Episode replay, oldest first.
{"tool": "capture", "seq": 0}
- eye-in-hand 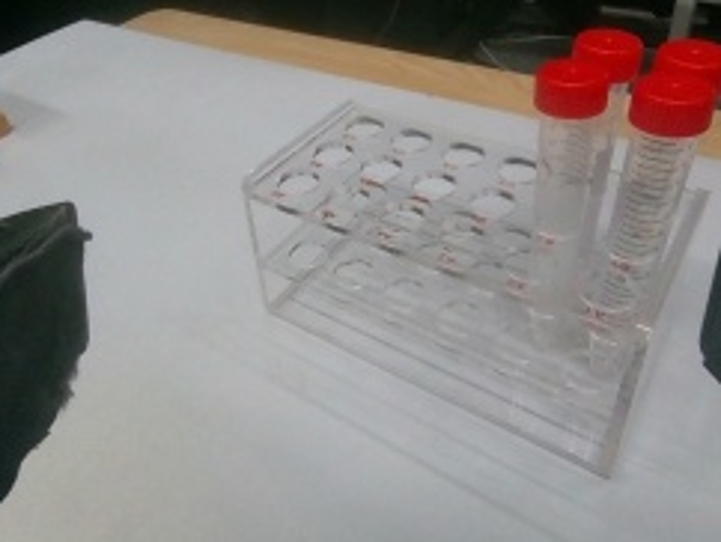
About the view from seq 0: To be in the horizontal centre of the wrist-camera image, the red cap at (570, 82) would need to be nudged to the left.
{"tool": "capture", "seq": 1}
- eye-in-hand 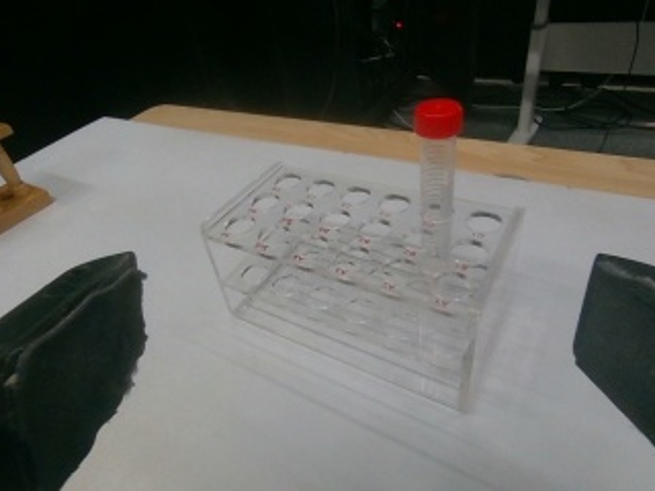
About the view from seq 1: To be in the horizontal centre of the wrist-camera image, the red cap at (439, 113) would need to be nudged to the left.
